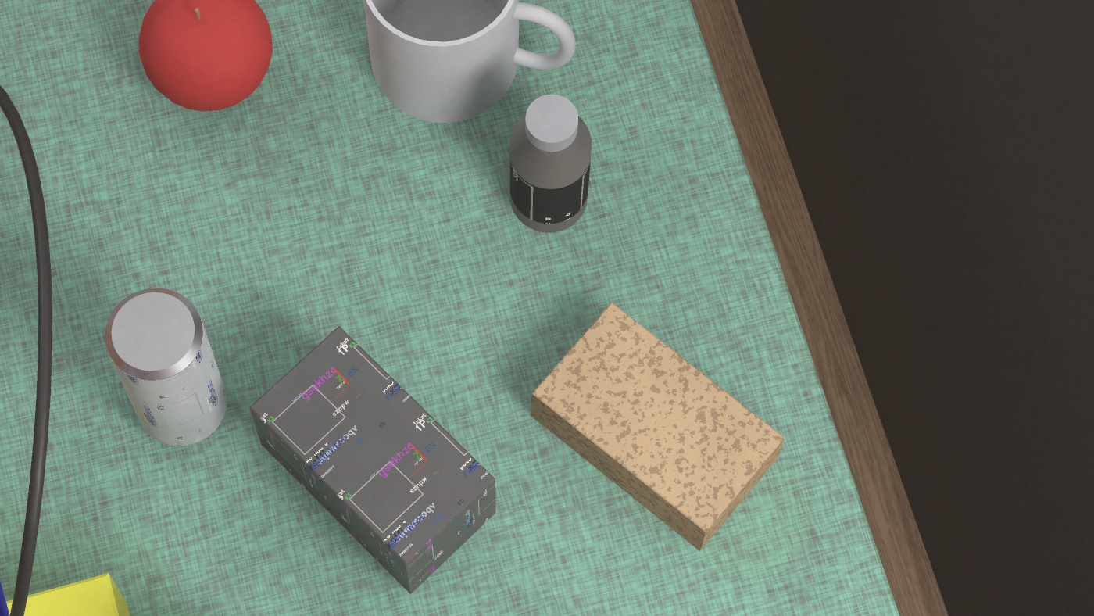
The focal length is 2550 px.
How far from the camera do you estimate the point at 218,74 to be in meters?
1.51

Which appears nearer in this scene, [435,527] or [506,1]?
[435,527]

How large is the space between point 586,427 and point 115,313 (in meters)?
0.28

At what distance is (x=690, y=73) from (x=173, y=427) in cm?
39.1

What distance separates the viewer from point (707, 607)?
1472mm

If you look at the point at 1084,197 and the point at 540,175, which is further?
the point at 1084,197

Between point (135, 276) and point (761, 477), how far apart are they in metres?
0.39

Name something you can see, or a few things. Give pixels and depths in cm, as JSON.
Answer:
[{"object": "box", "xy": [374, 459], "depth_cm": 142.1}]

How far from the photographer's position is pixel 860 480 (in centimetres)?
226.2

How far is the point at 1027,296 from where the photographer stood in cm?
174.4

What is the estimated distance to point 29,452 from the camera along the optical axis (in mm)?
1496

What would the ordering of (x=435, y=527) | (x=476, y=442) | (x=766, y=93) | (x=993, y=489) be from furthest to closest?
(x=766, y=93)
(x=993, y=489)
(x=476, y=442)
(x=435, y=527)

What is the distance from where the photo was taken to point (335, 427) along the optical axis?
1427 millimetres

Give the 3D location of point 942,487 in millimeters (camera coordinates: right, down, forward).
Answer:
(329, 149, 2121)

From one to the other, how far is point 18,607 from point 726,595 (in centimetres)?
40.9

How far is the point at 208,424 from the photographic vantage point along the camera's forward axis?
4.854 feet

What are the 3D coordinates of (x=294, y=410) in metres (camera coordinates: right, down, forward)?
(-0.141, 0.057, 1.430)

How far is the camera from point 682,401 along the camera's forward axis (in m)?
1.47
